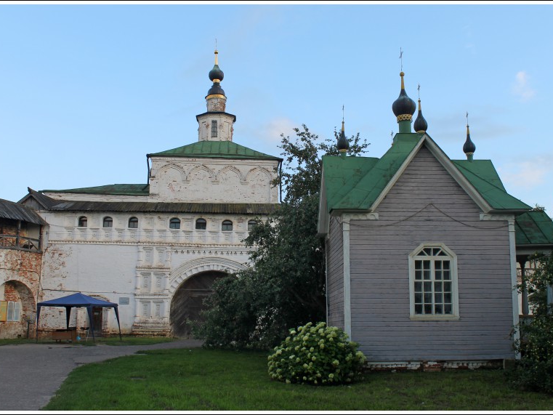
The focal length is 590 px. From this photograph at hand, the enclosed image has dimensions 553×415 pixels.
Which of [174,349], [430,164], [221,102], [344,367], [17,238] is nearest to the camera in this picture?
[344,367]

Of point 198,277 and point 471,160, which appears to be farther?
point 198,277

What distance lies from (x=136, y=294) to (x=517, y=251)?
21152 millimetres

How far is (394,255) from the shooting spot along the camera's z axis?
12592mm

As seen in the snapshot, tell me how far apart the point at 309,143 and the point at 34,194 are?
16520 millimetres

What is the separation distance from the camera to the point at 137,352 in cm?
1871

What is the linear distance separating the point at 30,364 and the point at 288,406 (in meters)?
8.49

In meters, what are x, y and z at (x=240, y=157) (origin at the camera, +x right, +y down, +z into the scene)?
(-2.00, -2.81, 33.19)

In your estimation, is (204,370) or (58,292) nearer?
(204,370)

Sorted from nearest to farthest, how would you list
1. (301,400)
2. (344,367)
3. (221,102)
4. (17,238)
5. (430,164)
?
(301,400) → (344,367) → (430,164) → (17,238) → (221,102)

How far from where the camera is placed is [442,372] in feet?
39.5

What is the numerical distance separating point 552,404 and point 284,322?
11.2 metres

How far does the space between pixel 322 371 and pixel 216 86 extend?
29.0 metres

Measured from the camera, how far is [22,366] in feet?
45.4

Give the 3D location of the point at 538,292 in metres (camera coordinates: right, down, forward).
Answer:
(4.56, 1.48, 10.33)

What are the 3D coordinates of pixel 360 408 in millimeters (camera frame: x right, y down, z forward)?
(1208, 2874, 8484)

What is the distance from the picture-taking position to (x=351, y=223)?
12.7m

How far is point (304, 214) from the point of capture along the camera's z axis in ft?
57.4

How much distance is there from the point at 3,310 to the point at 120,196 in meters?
8.35

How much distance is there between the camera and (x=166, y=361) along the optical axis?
48.3ft

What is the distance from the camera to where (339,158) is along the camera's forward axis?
48.7ft

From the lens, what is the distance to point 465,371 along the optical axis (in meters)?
12.0

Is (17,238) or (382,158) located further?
(17,238)
